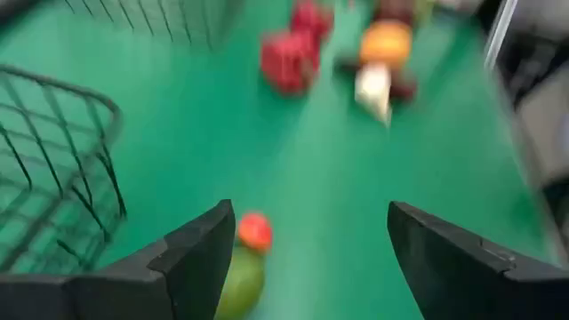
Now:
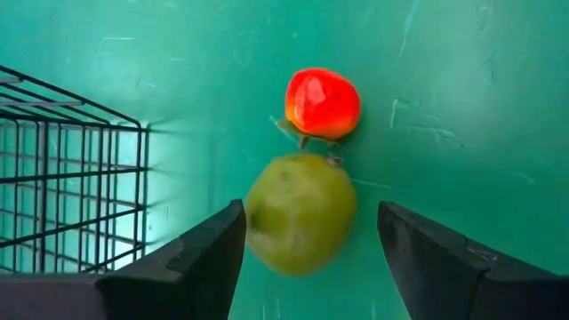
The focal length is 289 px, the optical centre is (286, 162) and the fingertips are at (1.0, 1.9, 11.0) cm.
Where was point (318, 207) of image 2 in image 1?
[250, 283]
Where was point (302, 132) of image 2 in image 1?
[248, 246]
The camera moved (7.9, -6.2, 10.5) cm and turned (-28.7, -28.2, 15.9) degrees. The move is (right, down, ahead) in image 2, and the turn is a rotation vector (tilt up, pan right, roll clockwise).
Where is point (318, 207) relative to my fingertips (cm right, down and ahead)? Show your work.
Same point in image 1: (250, 283)
Lens distortion: small
Corrected for the turn = (250, 283) rotated by (28.7, 28.2, -15.9) degrees = (411, 118)
Parallax in x = 411 - 318 = 93 px
Pixels from centre = 411 - 286 = 125 px
Depth = (focal length * move right - pixels from centre * move ahead) / parallax = (289 * 7.9 - 125 * 10.5) / 93 = (2283.1 - 1312.5) / 93 = 970.6 / 93 = 10.4 cm
Right of the camera = (x - centre x) * depth / focal length = (318 - 286) * 10.4 / 289 = 1.2 cm
Down from the camera = (y - centre y) * depth / focal length = (207 - 162) * 10.4 / 289 = 1.6 cm
Offset = (right, down, depth) - fingertips = (1.2, 1.6, 10.4) - (1.0, 1.9, 11.0) = (0.2, -0.3, -0.6) cm
Between the fingers? yes
